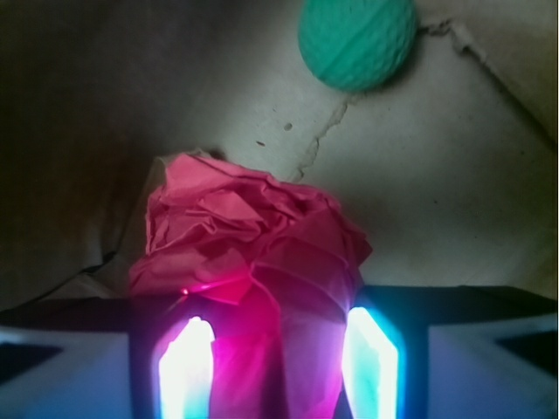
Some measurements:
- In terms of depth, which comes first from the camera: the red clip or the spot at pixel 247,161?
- I can't spot any red clip.
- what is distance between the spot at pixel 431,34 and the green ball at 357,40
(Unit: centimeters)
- The distance of the spot at pixel 431,34 from the green ball at 357,40 is about 3.8 cm.
